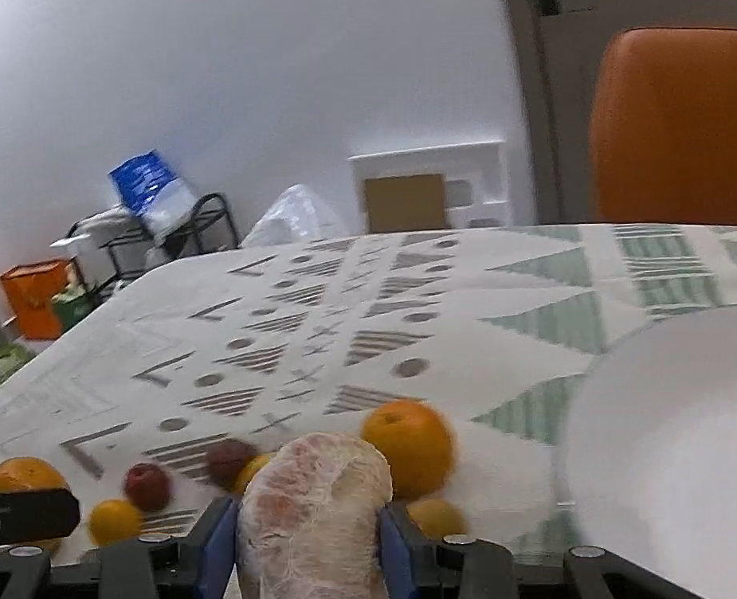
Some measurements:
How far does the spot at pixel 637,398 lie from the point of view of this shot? The estimated depth of the spot at pixel 637,398 from the camera is 9.1 in.
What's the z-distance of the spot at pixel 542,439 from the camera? The distance between the lens and the spot at pixel 542,439 is 9.9 in.
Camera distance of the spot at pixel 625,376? In camera coordinates, the spot at pixel 625,376 has a depth of 9.3 in.
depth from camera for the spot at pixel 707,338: By my estimate, the spot at pixel 707,338 is 9.8 in from the camera.
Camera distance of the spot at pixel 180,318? From the viewpoint of this photo, the spot at pixel 180,318 is 18.3 in away.
